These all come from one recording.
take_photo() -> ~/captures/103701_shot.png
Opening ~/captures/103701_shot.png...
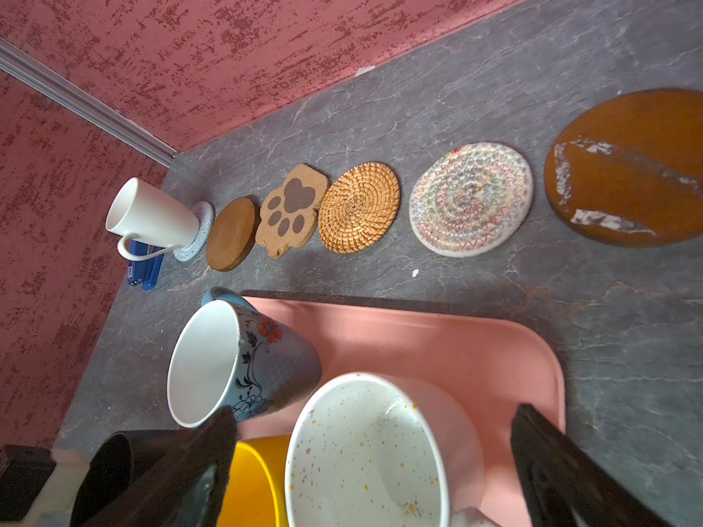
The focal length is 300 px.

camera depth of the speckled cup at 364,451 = 22 cm.
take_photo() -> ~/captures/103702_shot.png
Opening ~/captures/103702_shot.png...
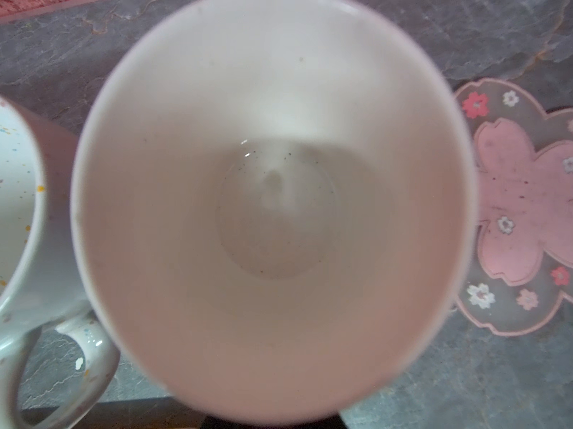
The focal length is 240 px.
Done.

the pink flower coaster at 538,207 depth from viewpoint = 17 cm.
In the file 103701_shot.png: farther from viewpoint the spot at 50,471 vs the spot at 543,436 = The spot at 50,471.
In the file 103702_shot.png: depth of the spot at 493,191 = 17 cm.
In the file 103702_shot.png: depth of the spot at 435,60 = 18 cm.
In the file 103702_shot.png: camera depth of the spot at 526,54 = 18 cm.
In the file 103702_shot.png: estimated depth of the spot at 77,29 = 19 cm.
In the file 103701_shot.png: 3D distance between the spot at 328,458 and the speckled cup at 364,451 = 4 cm.
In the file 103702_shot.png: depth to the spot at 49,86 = 19 cm.
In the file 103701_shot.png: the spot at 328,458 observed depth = 18 cm.
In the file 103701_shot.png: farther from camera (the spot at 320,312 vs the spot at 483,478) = The spot at 320,312.
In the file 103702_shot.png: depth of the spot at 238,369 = 6 cm.
